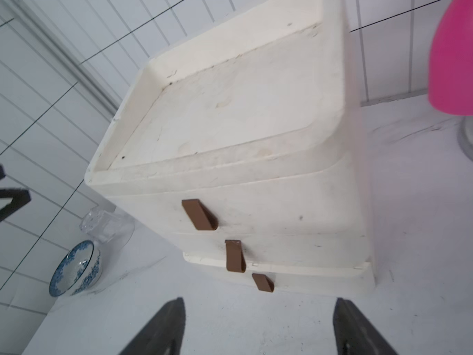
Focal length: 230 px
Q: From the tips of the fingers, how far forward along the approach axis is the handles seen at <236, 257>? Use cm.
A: 12.8 centimetres forward.
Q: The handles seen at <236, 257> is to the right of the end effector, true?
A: No
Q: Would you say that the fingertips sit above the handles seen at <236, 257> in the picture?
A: No.
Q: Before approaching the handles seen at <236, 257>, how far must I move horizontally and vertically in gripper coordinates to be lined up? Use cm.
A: 2.6 centimetres left, then 9.4 centimetres down.
